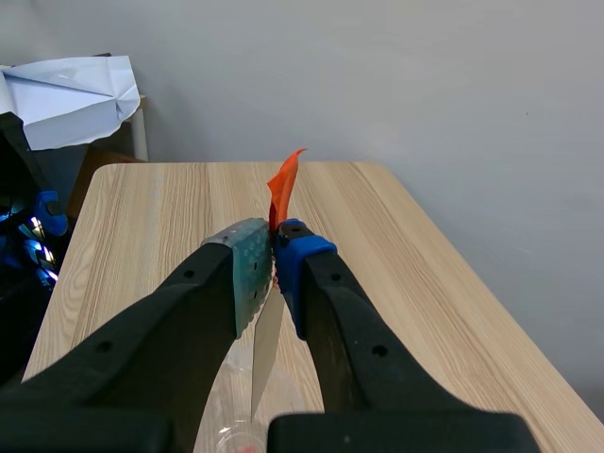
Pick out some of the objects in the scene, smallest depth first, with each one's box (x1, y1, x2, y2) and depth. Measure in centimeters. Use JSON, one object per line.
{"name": "clear plastic bottle", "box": [195, 344, 305, 453], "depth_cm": 35.6}
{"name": "white paper", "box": [0, 57, 140, 150], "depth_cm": 76.1}

